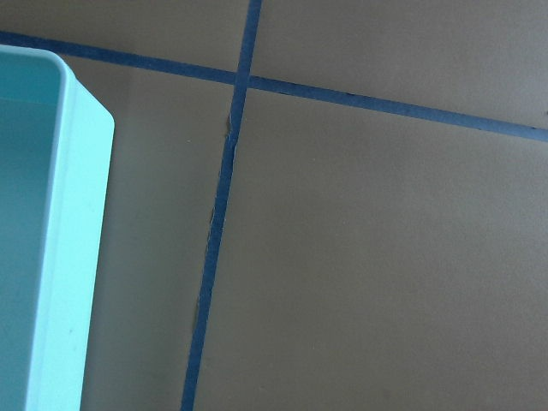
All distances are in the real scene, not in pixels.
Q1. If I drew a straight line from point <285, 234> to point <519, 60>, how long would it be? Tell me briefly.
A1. I'd say 24.4cm.

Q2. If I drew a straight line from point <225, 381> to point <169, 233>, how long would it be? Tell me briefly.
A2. I'd say 12.8cm.

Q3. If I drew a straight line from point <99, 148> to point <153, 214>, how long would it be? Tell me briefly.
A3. I'd say 6.5cm.

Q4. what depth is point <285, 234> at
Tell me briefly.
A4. 32.1cm from the camera.

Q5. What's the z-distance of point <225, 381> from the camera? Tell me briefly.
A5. 32.0cm from the camera.

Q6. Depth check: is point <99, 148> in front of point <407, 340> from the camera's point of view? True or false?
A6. True.

